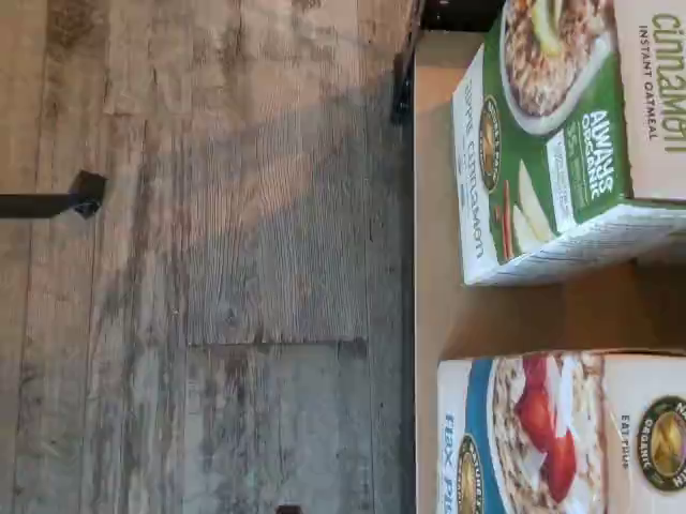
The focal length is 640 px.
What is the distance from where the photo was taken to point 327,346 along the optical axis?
47.0cm

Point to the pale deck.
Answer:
(429,300)

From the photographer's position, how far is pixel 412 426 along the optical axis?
0.463 meters

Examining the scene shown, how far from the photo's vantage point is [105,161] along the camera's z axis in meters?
0.490

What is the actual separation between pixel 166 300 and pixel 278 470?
0.146 metres

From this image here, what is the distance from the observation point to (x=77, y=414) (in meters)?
0.461

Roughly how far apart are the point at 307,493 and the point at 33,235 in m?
0.274

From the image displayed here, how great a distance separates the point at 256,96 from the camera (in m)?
0.502

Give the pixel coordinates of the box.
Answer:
(548, 439)

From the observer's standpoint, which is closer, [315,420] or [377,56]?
[315,420]

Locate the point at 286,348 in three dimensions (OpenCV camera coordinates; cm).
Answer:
(-4.8, 5.8, 46.9)

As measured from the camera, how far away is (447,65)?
43.2 centimetres

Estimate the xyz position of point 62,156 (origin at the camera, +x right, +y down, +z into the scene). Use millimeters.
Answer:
(-218, -84, 489)

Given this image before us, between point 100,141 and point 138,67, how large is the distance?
0.065 m

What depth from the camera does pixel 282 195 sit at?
489 millimetres

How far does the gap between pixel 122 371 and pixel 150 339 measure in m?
0.029

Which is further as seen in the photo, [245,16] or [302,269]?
[245,16]

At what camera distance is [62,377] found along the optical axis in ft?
1.524
